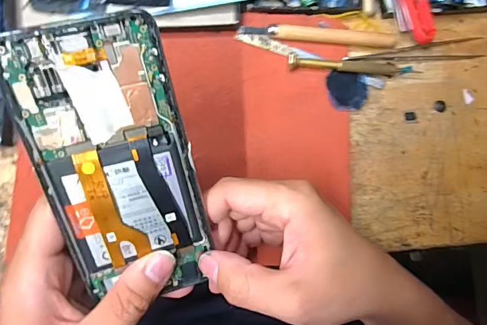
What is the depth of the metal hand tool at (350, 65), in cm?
33.5
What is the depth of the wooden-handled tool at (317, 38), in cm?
33.5
